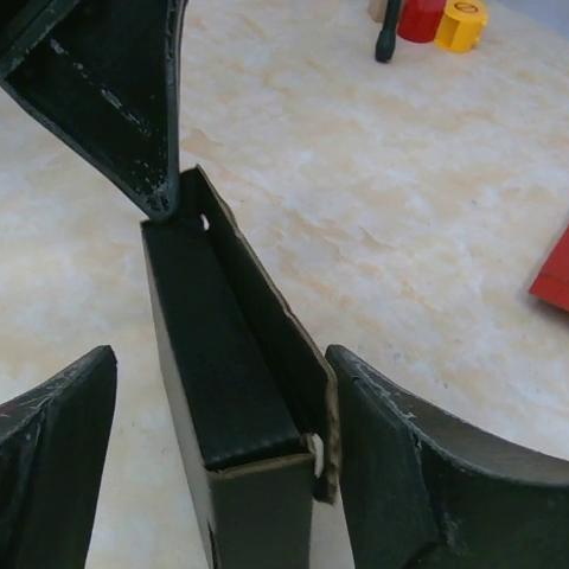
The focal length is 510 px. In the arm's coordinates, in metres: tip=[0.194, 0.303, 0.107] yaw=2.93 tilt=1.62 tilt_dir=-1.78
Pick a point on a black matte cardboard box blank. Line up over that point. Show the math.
Black matte cardboard box blank: at (247, 372)
Spot straight below the gripper: (221, 358)
Error right in the image ≈ 0.007 m
Error up in the image ≈ -0.008 m
Image right, in the arm's axes = (cos(yaw), sin(yaw)) = (cos(2.93), sin(2.93)) = (-0.978, 0.210)
Image up, in the arm's axes = (-sin(yaw), cos(yaw)) = (-0.210, -0.978)
Move = error right × image right + error up × image up = 0.007 × (-0.978, 0.210) + (-0.008) × (-0.210, -0.978) = (-0.005, 0.009) m
New position = tip + move = (0.194, 0.303) + (-0.005, 0.009) = (0.189, 0.312) m
Distance to move = √((-0.005)² + 0.009²) = 0.010 m
Lined up to begin with (within 0.02 m)? 0.010 < 0.02, so yes
